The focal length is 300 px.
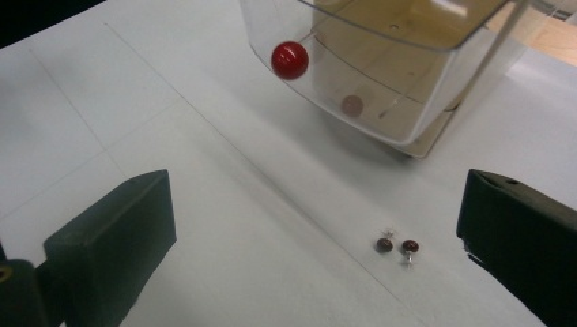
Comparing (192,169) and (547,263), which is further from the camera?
(192,169)

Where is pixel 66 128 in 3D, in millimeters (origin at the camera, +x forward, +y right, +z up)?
(307, -232, 36)

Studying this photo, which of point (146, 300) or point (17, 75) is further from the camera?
point (17, 75)

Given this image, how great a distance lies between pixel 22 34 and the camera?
40.9cm

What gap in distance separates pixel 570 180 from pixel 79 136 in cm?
44.7

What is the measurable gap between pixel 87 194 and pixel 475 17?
401 mm

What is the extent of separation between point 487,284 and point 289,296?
139mm

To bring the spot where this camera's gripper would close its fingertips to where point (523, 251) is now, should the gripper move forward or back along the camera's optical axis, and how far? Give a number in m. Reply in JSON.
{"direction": "back", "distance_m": 0.041}

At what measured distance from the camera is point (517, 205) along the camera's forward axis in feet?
0.237

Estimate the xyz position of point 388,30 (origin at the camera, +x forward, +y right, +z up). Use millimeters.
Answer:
(312, 107, 140)

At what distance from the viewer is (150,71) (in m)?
0.341

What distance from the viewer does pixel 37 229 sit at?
9.93 inches

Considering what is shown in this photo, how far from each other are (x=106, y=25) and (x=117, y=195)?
1.388 feet

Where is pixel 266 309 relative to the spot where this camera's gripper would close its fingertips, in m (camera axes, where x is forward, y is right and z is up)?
(0.095, -0.024, -0.097)

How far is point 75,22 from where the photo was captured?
1.316 ft

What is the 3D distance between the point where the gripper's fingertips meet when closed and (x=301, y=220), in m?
0.132

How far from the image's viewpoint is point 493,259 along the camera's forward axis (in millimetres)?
80

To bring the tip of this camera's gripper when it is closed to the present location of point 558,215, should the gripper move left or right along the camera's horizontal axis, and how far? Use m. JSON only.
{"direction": "right", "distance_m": 0.051}

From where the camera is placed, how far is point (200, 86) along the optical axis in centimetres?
32.2

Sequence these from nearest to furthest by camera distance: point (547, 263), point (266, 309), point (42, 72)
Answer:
1. point (547, 263)
2. point (266, 309)
3. point (42, 72)

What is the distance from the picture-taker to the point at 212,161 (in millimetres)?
273

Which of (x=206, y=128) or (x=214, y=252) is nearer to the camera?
(x=214, y=252)

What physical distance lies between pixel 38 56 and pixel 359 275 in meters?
0.452

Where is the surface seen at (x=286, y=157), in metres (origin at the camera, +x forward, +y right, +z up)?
(0.269, -0.001, 0.005)

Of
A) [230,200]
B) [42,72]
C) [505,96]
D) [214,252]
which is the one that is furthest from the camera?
[42,72]

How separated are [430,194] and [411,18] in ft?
0.657

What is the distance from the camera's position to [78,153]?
290 mm
